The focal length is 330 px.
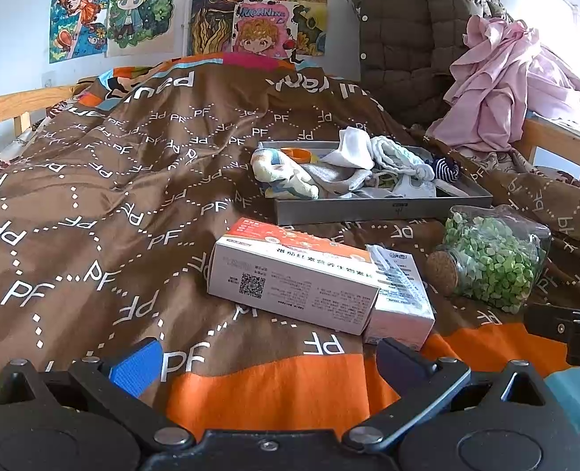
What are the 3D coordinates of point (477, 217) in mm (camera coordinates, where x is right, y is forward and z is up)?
(222, 347, 25)

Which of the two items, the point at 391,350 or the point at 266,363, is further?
the point at 266,363

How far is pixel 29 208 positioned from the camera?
0.223 metres

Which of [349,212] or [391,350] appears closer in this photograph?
[391,350]

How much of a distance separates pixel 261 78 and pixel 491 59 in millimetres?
587

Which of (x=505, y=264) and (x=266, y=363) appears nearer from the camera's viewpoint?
(x=266, y=363)

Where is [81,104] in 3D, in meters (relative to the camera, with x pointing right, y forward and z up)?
(-0.560, 0.726, 0.374)

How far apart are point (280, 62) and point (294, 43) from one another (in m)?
0.399

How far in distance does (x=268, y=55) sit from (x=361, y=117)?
2.039 feet

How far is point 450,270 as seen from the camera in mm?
304

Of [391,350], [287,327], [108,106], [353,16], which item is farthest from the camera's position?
[353,16]

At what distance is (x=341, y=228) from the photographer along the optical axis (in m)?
0.417

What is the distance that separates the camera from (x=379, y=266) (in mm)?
304

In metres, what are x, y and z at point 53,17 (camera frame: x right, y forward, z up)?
(-0.884, 0.821, 0.877)

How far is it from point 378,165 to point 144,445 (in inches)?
20.47

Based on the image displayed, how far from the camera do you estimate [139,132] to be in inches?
21.74

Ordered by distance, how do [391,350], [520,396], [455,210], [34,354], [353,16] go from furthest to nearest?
[353,16]
[455,210]
[34,354]
[391,350]
[520,396]

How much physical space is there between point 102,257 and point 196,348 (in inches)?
5.32

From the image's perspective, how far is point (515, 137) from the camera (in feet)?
1.902

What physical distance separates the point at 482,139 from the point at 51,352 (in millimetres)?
781

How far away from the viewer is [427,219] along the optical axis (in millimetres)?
444

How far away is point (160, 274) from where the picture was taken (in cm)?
24.2

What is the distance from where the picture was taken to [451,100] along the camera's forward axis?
2.396ft
